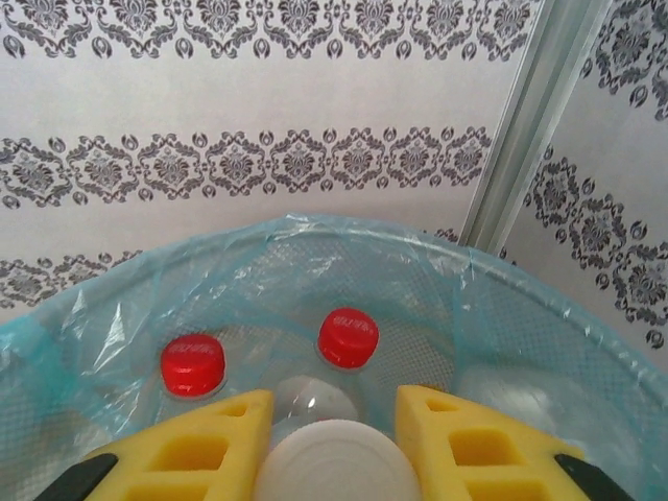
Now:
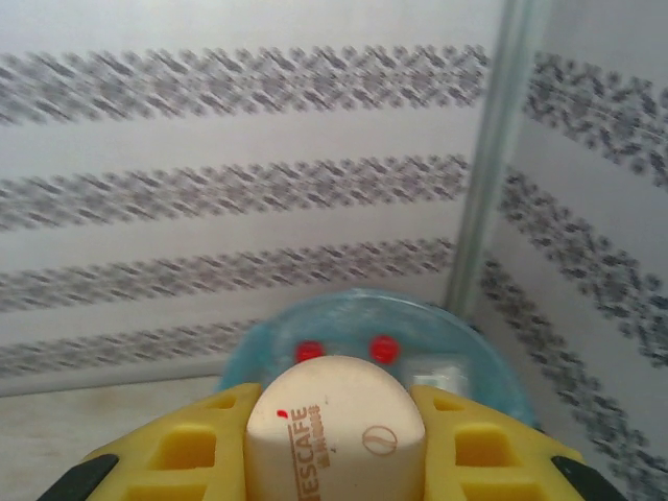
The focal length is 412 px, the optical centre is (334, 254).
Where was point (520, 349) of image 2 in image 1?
[599, 298]
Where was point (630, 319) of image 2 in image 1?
out of view
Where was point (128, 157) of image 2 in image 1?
out of view
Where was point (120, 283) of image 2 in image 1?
out of view
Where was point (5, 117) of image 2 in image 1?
out of view
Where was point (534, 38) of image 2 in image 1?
out of view
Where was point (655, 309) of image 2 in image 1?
out of view
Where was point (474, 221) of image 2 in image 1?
[535, 98]
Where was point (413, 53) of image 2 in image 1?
out of view
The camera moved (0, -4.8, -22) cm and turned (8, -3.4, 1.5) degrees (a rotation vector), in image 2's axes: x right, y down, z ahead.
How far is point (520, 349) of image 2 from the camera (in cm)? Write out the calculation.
Match in image 1: (599, 298)
Lens distortion: small
With the camera's turn undone = (599, 298) rotated by (-8, 3.4, -1.5) degrees = (644, 353)
Parallax in x = 644 - 520 = 124 px
Pixels from centre = 644 - 334 = 310 px
Depth = (focal length * move right - pixels from centre * move ahead) / parallax = (412 * 0 - 310 * (-22)) / 124 = (0 - (-6820)) / 124 = 6820 / 124 = 55.0 cm
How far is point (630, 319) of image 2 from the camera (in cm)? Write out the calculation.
Match in image 1: out of view, so can't triangulate
Depth ~ 36.4 cm
